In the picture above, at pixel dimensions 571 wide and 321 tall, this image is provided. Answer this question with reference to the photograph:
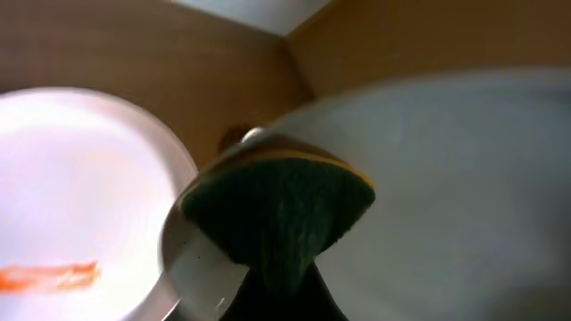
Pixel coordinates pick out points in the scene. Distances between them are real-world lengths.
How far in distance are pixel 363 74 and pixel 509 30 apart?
0.331 metres

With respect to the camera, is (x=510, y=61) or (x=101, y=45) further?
(x=510, y=61)

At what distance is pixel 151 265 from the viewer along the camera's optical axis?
0.245 m

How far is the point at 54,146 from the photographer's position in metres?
0.210

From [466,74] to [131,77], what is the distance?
0.724 m

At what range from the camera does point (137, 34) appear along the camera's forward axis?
0.368 meters

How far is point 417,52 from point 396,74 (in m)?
0.070

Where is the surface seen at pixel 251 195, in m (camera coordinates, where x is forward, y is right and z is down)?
(0.069, -0.008, 0.008)

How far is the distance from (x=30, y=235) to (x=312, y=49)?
2.534 feet

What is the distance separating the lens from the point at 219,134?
411 millimetres

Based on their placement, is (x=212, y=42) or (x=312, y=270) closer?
(x=312, y=270)

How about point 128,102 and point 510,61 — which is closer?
point 128,102

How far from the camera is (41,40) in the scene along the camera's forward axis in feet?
0.873

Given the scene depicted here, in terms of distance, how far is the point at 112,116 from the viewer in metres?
0.237

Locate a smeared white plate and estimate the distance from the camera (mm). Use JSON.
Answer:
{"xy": [72, 186], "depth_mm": 218}

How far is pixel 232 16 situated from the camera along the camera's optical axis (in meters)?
0.607

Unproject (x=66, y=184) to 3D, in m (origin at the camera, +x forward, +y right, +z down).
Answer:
(0.215, -0.164, 0.017)

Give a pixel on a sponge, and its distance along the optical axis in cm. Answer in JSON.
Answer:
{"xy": [281, 214], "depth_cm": 6.8}

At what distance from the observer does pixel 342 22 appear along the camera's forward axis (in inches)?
30.57
